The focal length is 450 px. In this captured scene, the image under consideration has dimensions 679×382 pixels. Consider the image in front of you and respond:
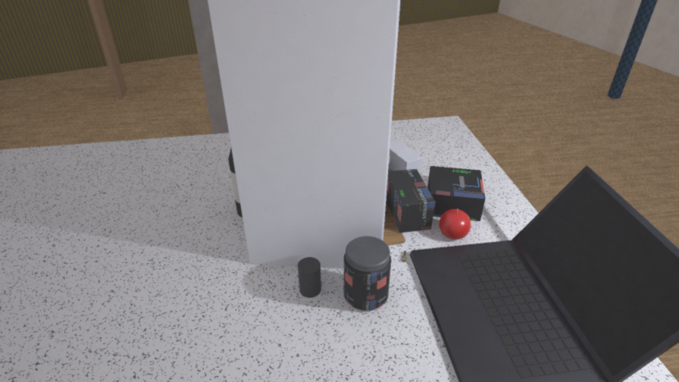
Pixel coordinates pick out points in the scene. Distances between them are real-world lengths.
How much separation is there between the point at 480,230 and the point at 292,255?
1.320 ft

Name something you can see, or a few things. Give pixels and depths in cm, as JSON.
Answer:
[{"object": "box", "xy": [457, 191], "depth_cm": 97.0}, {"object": "laptop", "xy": [558, 293], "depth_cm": 78.8}, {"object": "cylinder", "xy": [309, 277], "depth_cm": 78.1}, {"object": "jar", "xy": [367, 273], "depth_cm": 73.2}]

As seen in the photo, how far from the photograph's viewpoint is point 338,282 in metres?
0.842

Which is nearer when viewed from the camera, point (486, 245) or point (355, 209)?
point (355, 209)

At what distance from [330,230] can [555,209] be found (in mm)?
427

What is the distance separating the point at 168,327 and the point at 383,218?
40.6cm

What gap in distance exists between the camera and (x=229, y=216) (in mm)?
1001

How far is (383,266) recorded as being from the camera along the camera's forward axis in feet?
2.416

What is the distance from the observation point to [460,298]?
79.5 centimetres

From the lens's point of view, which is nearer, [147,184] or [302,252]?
[302,252]

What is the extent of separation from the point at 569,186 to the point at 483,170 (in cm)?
31.2

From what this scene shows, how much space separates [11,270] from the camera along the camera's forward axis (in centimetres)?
86.9

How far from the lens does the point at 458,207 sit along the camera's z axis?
97.2 centimetres

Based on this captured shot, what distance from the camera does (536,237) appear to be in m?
0.871

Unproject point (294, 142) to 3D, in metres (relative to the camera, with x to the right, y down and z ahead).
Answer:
(-0.071, -0.076, 0.716)

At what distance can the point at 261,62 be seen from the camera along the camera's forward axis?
644mm

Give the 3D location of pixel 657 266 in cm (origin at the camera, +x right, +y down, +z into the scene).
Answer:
(46.7, 11.1, 66.8)

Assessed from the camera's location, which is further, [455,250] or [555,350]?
[455,250]
